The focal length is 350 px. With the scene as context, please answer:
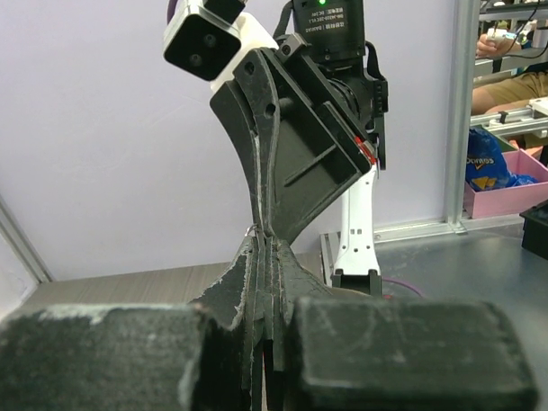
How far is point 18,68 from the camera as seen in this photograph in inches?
25.93

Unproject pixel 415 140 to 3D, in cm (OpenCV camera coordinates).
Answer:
(28.4, -13.0, 70.6)

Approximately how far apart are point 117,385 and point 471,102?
75.6 cm

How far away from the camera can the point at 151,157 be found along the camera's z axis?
29.14 inches

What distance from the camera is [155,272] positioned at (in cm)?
83.8

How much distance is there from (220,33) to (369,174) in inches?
14.72

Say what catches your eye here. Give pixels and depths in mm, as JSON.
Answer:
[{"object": "pink bin", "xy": [512, 197], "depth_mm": 734}]

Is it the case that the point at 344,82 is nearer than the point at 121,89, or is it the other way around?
the point at 344,82

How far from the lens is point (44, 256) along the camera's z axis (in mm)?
879

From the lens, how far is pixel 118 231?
0.83 m

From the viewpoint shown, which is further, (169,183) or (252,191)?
(169,183)

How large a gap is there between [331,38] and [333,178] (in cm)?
12.1

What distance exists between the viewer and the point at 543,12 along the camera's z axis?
2.201 ft

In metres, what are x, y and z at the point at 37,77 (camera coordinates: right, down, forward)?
(-0.452, -0.244, 0.666)

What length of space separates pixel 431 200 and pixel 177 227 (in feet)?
1.88

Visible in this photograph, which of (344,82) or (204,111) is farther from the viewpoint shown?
(204,111)

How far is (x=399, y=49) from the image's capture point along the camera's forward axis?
0.62m

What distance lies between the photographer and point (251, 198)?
0.18 metres
